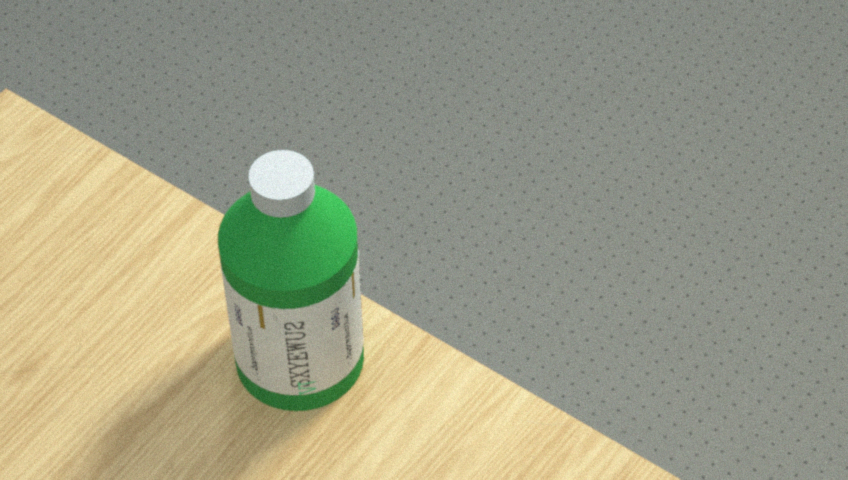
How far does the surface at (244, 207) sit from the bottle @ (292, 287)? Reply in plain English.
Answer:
Roughly 45 mm.
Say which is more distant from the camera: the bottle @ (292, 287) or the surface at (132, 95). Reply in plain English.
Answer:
It would be the surface at (132, 95).
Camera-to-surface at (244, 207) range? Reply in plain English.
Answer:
930 mm or so.
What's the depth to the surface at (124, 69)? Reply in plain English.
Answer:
Approximately 2035 mm.
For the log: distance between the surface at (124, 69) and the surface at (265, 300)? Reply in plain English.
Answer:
They're about 1145 mm apart.
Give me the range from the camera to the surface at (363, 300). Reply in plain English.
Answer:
Estimated at 1049 mm.
